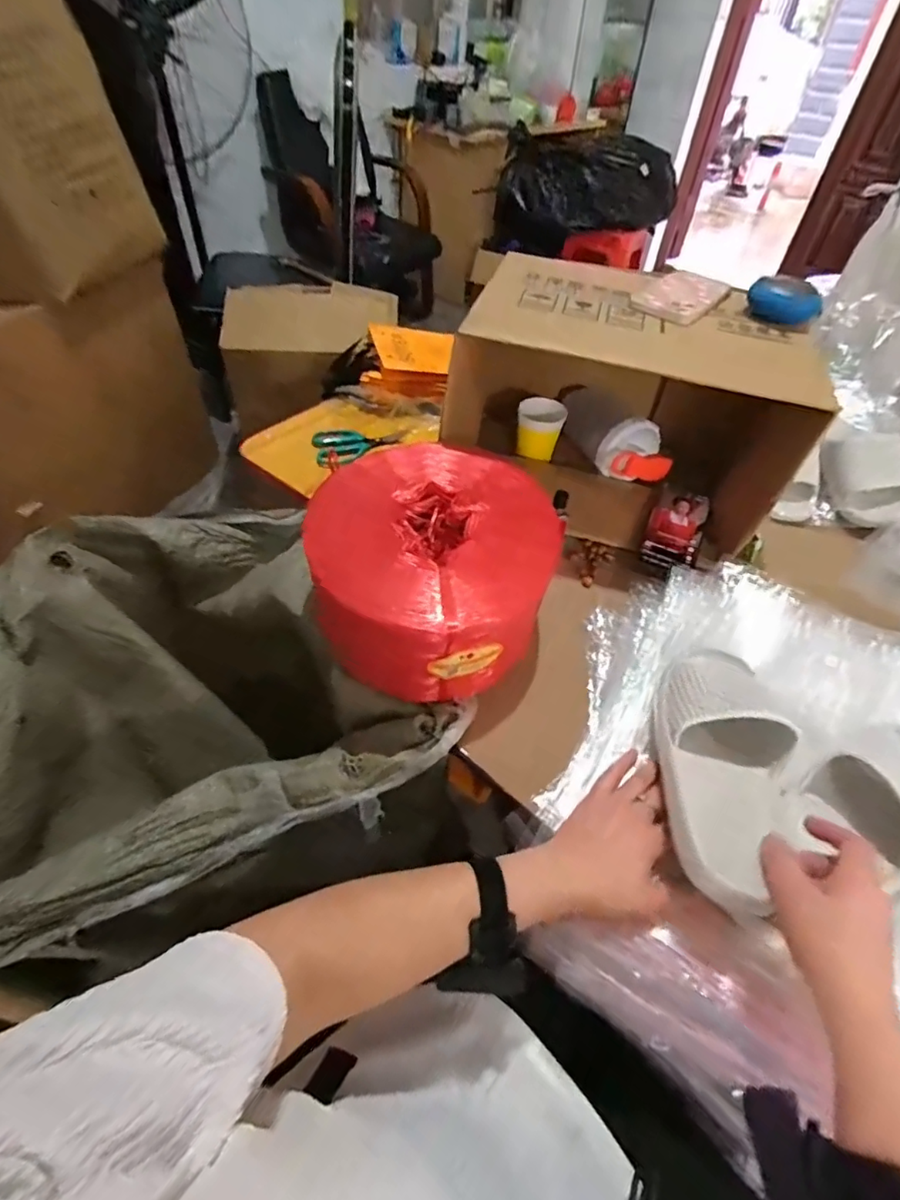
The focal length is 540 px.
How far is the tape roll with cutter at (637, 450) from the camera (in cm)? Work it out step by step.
Edges: (593, 461), (672, 461)
Actual size across the view ≈ 11.2 cm
Size in pixels = 672 − 593 = 79 px
Depth = focal length × actual size / size in pixels = 540 × 11.2 / 79 = 76.6 cm
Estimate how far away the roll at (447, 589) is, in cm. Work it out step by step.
Edges: (431, 442), (431, 704)
Actual size across the view ≈ 29.4 cm
Size in pixels = 704 − 442 = 262 px
Depth = focal length × actual size / size in pixels = 540 × 29.4 / 262 = 60.6 cm
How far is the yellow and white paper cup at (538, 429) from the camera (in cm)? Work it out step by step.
Edges: (541, 397), (541, 461)
Actual size across the view ≈ 9.7 cm
Size in pixels = 461 − 397 = 64 px
Depth = focal length × actual size / size in pixels = 540 × 9.7 / 64 = 81.8 cm
